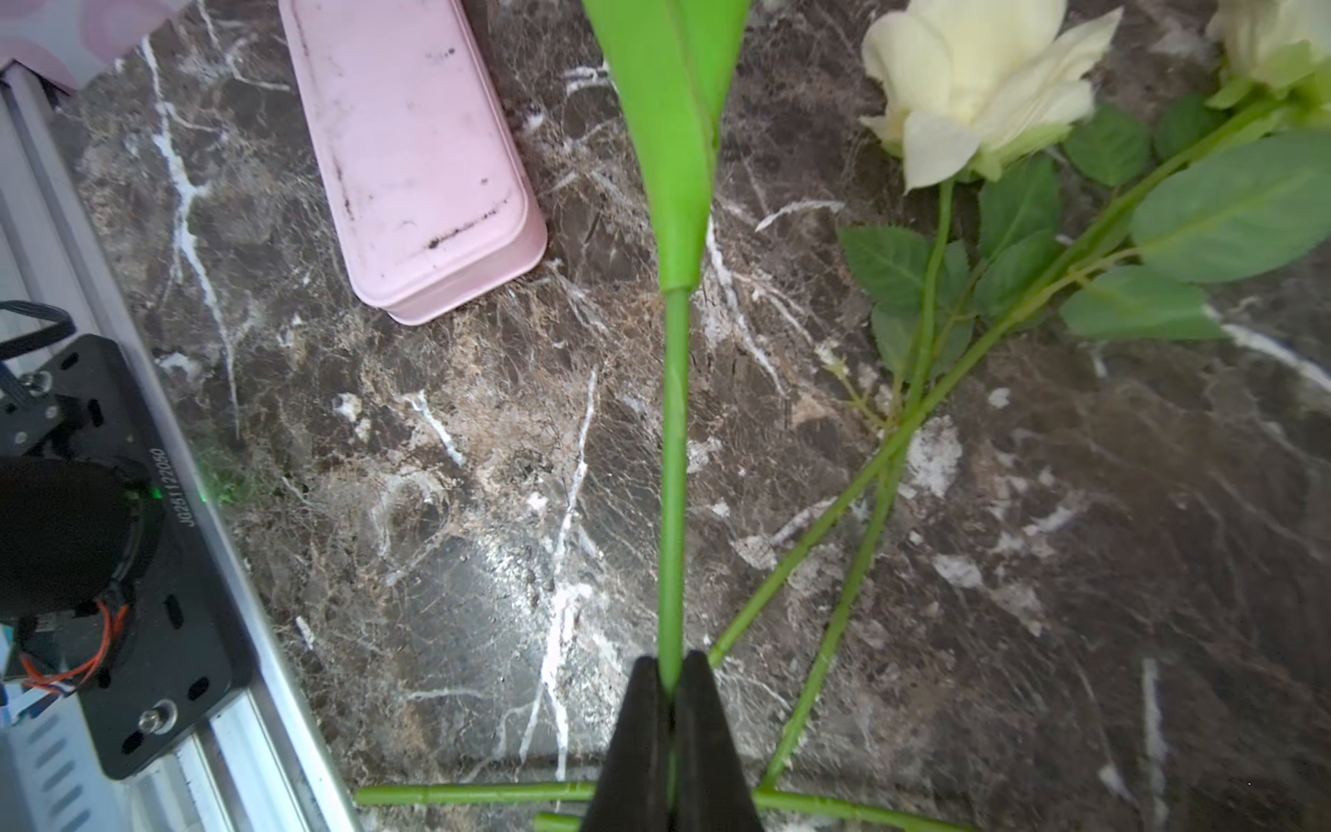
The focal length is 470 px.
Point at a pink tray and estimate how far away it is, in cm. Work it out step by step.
Location: (432, 200)
Opposite edges: (320, 170), (504, 119)
Apparent span = sqrt((504 - 320)**2 + (170 - 119)**2) = 191 px
Physical span ~ 9.2 cm
Distance = focal length * physical span / apparent span = 470 * 9.2 / 191 = 22.6 cm
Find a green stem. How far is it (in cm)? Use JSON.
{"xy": [676, 299], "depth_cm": 8.5}
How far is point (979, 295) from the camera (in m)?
0.196
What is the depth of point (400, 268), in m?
0.207
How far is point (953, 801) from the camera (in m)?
0.171
